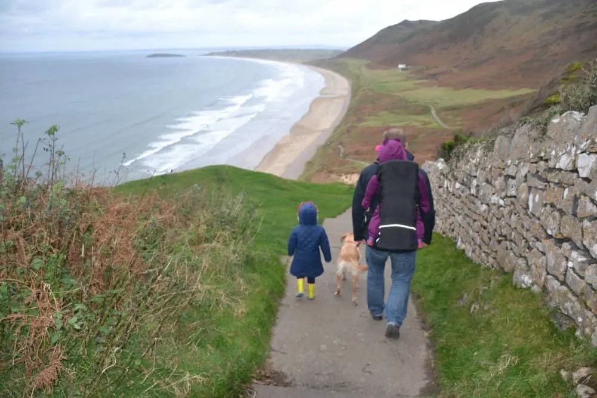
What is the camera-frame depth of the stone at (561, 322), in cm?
409.8
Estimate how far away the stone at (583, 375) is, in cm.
343.8
